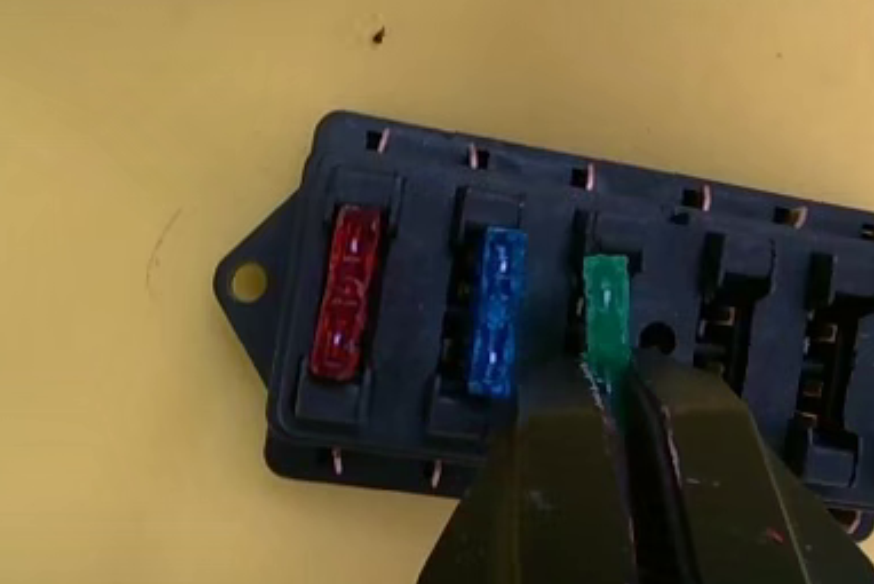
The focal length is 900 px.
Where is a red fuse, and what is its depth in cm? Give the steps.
Pixel: (342, 319)
Edge pixels: (331, 378), (363, 207)
Apparent span = √((363 - 331)² + (378 - 207)²) = 174 px
True span ≈ 2.1 cm
Depth = focal length × true span / apparent span = 900 × 2.1 / 174 = 10.9 cm
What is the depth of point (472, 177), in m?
0.11
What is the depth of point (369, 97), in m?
0.13
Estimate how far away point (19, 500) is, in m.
0.12
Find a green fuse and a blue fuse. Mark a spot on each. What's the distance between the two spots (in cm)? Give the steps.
Green fuse: at (607, 273), depth ≈ 10.4 cm
Blue fuse: at (499, 262), depth ≈ 10.8 cm
Difference across the image ≈ 1.3 cm
Depth difference = 10.8 - 10.4 = 0.4 cm
Total distance = √(difference across the image² + depth difference²) = √(1.3² + 0.4²) = 1.4 cm
